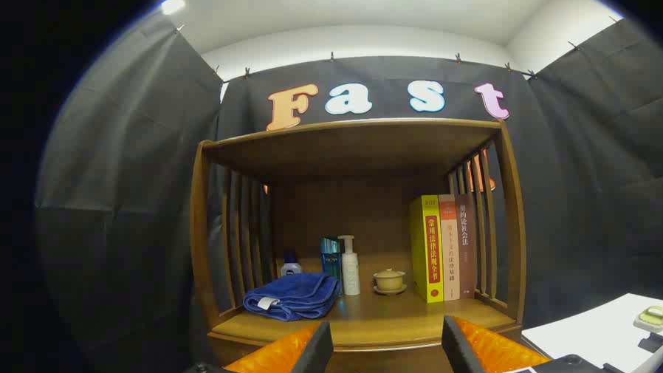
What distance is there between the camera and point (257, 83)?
46.10 inches

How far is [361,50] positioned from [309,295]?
4.382 ft

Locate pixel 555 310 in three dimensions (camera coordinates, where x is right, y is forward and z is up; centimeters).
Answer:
(99.0, 58.5, -60.7)

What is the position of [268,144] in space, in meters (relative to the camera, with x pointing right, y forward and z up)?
(-0.138, 0.506, 0.106)

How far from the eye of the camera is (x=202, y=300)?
389 mm

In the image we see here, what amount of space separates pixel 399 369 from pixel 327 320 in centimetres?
20.3

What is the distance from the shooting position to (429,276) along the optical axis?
19.83 inches

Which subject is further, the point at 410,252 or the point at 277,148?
the point at 410,252

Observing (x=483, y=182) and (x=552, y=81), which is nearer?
(x=483, y=182)

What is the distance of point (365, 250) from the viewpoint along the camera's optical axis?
2.411 feet

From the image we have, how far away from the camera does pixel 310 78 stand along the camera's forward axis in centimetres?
111.2

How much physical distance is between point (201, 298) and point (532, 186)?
123.5 centimetres

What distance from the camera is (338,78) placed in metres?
1.083

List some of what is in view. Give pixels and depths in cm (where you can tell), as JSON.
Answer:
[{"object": "folded blue towel", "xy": [292, 295], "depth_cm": 48.8}, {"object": "white table", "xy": [607, 334]}, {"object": "lidded tea bowl", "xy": [390, 281], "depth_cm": 60.8}, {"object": "white pump bottle", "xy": [350, 267], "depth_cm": 68.1}, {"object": "small bottle", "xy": [290, 266], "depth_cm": 71.3}]

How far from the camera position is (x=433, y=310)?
1.398 ft

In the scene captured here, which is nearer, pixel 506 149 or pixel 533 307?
pixel 506 149

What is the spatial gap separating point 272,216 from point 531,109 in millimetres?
1331

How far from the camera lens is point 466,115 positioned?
36.30 inches
